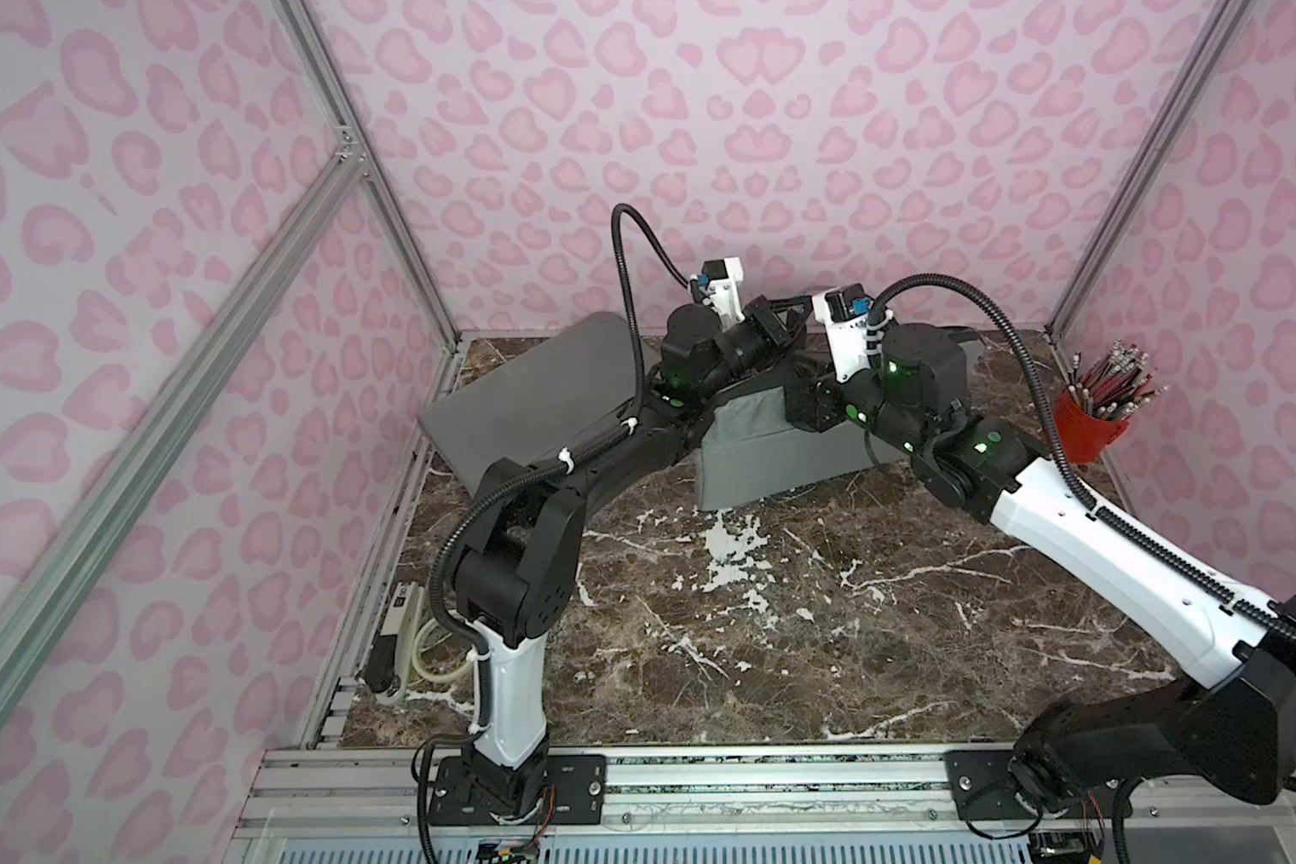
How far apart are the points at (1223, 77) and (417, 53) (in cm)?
109.5
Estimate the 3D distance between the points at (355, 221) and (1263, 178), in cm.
126.6
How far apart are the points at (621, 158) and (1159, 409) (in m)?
0.937
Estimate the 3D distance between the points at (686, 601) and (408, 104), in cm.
82.6
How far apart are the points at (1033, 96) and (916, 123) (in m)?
0.165
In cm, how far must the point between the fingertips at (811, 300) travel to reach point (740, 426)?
19.1
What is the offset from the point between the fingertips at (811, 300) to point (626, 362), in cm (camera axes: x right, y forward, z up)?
-22.0, -12.8, -8.5
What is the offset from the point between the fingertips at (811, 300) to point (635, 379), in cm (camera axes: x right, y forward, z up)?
-21.0, -13.4, -10.4
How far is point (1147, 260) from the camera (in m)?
1.030
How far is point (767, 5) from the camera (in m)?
0.844
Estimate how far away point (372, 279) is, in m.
1.032
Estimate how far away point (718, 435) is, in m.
0.788
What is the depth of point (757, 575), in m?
0.924
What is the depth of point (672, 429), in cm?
67.8
